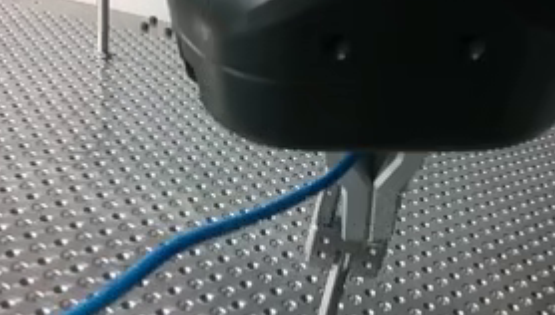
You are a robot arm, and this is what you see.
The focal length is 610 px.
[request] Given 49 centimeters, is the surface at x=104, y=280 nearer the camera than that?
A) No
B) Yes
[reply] B)
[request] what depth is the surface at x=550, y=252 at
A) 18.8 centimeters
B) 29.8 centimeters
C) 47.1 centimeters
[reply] C)
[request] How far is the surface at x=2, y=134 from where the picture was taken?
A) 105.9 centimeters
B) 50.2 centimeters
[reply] B)
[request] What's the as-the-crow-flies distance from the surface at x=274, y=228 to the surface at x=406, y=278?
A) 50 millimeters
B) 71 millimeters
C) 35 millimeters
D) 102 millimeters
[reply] D)
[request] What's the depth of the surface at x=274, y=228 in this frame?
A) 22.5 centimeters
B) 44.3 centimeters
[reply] B)
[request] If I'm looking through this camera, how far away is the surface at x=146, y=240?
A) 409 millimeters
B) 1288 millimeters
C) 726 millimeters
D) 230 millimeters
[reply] A)
